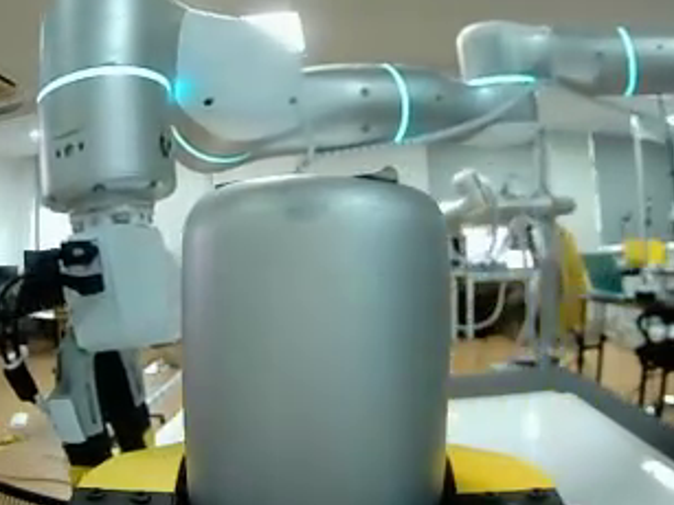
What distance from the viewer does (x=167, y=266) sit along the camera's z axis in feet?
0.926

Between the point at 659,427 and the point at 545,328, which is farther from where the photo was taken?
the point at 545,328

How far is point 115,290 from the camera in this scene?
246mm

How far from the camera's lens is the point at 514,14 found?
113.12 inches

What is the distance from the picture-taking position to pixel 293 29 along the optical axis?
124.13 inches

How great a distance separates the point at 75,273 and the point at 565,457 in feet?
1.611

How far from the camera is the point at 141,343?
0.253 m

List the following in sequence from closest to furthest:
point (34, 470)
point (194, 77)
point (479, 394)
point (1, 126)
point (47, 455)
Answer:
point (194, 77), point (479, 394), point (34, 470), point (47, 455), point (1, 126)

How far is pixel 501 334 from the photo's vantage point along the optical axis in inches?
175.72

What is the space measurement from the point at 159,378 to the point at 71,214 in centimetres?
376.5

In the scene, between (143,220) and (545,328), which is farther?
(545,328)

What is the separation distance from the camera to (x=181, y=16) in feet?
1.038

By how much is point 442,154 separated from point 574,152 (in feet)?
5.210

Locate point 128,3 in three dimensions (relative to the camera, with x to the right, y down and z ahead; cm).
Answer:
(-14.0, -16.8, 25.8)

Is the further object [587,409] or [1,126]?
[1,126]

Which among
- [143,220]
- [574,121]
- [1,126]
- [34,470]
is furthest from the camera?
[574,121]

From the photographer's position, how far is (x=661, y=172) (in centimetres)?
418.6

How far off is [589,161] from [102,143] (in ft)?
17.852

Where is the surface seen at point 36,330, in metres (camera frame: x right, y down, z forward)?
(-3.459, 0.911, 4.509)

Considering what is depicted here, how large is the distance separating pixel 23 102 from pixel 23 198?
1808 millimetres

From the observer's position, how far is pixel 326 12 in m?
2.925

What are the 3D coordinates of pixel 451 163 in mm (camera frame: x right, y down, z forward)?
(1185, -918, 4664)

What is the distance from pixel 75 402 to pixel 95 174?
142 millimetres
